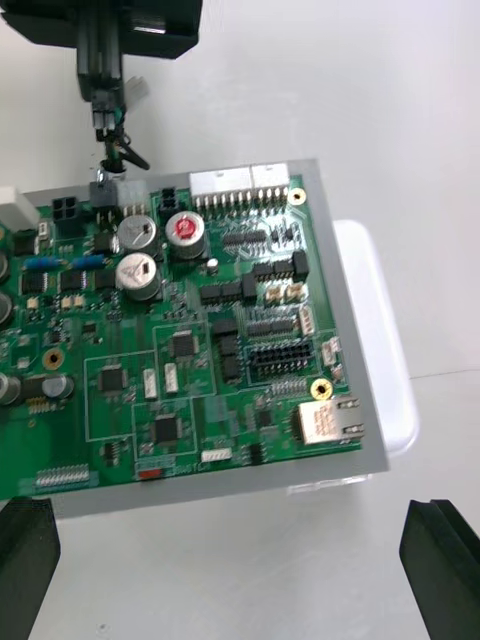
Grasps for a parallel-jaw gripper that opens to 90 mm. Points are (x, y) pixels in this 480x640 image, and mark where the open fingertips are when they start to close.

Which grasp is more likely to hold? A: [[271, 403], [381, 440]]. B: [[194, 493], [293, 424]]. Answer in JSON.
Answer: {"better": "A", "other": "finger_hits_object"}

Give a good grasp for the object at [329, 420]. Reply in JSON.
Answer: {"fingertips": [[319, 376], [333, 470]]}

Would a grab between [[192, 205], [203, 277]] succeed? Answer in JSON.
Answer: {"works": true}

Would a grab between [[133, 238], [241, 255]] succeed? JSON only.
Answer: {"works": false, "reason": "blocked"}

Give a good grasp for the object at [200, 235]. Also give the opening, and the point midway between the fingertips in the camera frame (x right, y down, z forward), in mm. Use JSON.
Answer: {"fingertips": [[188, 191], [199, 295]], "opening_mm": 56, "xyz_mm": [-20, -39, 190]}

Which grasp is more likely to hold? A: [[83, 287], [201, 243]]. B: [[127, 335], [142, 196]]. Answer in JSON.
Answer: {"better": "B", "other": "blocked"}

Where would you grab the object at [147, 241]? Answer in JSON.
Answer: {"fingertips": [[102, 225], [177, 308]]}

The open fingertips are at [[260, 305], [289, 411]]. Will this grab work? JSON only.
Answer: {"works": false, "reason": "blocked"}

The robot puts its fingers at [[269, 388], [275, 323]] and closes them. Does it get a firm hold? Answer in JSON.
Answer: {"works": true}

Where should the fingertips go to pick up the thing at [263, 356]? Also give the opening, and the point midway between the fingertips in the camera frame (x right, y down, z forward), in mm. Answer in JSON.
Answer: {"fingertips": [[276, 324], [278, 386]], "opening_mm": 28, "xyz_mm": [19, 15, 176]}

